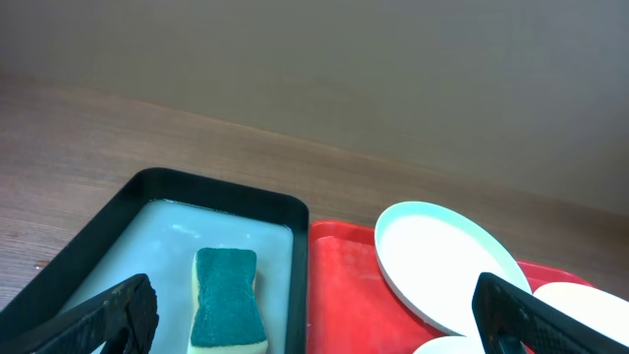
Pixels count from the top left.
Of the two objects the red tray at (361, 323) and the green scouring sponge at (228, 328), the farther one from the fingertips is the red tray.
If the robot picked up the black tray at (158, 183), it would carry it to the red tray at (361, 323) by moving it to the right in the frame.
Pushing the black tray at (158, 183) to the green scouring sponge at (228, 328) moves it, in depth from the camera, closer
